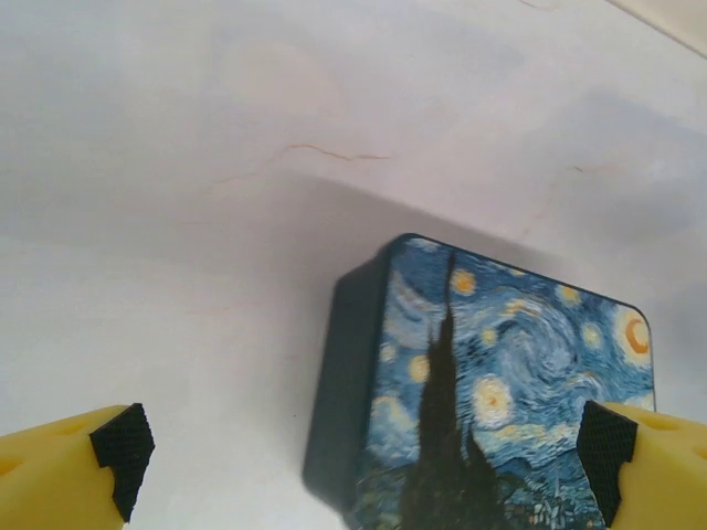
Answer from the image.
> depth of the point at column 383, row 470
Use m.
0.167 meters
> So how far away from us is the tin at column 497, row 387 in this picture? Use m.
0.197 meters
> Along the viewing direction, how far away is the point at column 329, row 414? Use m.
0.210 meters
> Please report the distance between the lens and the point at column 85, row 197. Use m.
0.218 meters
